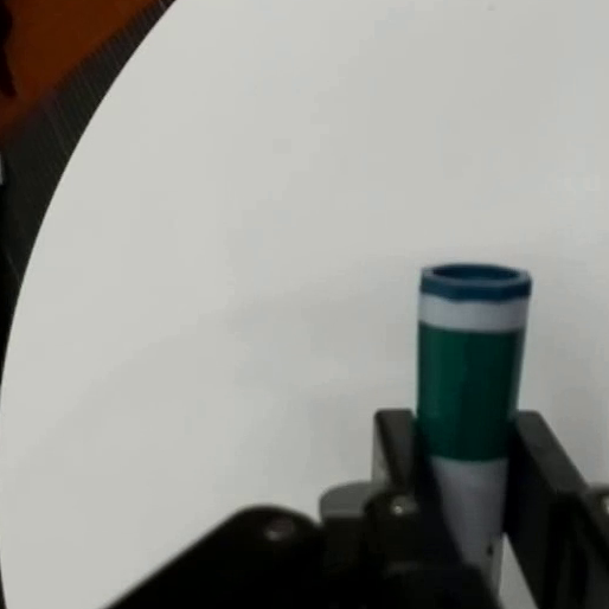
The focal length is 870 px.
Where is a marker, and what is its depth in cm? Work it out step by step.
Pixel: (473, 295)
Endpoints: (417, 416), (509, 426)
Span in pixels = sqrt((509 - 417)^2 + (426 - 416)^2) = 93 px
Physical span: about 1.6 cm
Depth = focal length * physical span / span in pixels = 870 * 1.6 / 93 = 15.0 cm
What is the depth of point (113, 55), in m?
1.281
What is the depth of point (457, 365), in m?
0.152
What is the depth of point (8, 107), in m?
1.355
